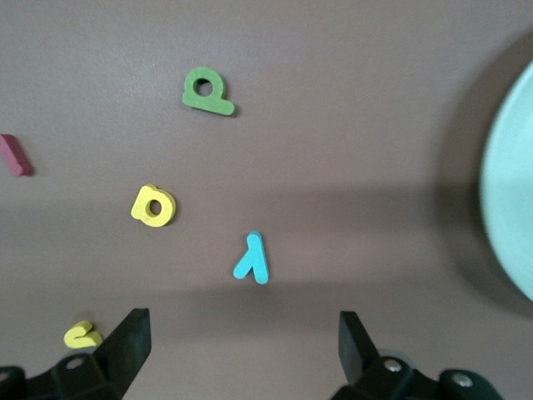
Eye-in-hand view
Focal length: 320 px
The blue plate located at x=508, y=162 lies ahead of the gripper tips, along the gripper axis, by 3.4 centimetres.
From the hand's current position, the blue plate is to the right.
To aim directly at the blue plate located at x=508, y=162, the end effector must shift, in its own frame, up.
